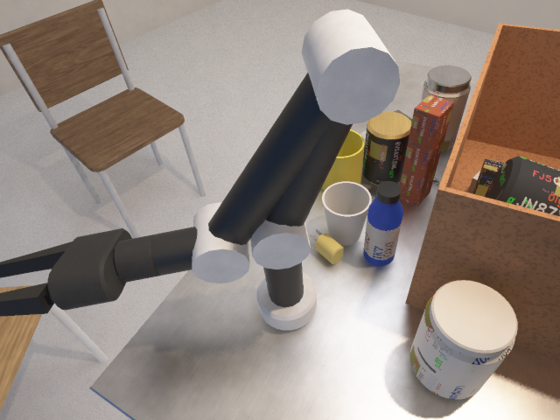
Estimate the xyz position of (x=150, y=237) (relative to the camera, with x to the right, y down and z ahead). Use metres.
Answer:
(-0.143, 0.030, 0.444)

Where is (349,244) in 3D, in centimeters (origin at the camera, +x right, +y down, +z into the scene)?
(10.9, 5.4, 62.9)

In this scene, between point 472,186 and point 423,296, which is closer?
point 423,296

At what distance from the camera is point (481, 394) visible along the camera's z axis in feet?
1.536

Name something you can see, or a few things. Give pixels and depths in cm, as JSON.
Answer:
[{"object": "box", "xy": [424, 148], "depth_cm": 58.9}, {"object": "can", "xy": [386, 147], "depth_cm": 64.6}, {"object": "plug", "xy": [328, 248], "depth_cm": 59.1}, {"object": "cup", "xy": [346, 204], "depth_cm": 63.7}]

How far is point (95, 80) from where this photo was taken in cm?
174.3

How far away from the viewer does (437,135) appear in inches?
22.48

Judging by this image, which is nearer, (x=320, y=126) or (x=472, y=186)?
(x=320, y=126)

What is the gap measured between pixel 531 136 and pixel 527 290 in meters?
0.401

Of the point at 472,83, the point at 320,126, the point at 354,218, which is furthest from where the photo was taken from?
the point at 472,83

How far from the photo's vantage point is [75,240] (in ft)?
1.536

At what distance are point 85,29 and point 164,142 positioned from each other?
814mm

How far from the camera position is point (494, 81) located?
2.233ft

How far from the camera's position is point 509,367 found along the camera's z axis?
0.486 m

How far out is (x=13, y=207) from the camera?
2.072 metres

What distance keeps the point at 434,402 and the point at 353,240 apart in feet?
0.801

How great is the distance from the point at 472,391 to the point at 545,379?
102 millimetres

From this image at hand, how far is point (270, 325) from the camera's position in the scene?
54.2 centimetres
